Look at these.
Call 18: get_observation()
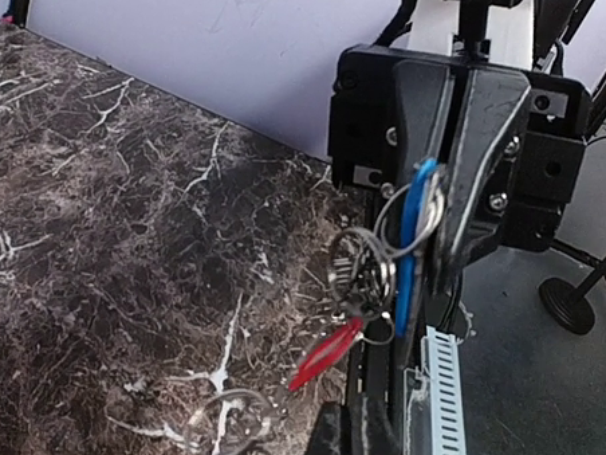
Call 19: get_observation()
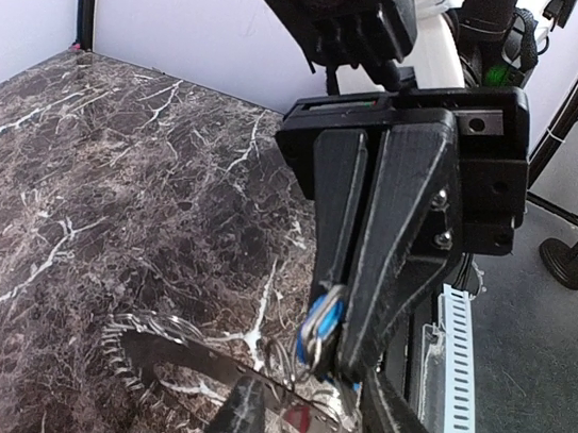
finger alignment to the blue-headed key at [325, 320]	right: 0.3 centimeters, then up: 2.0 centimeters
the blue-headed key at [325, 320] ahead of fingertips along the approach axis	0.9 centimeters
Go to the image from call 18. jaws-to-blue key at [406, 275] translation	right: 1.2 centimeters, then up: 2.5 centimeters, then forward: 2.1 centimeters
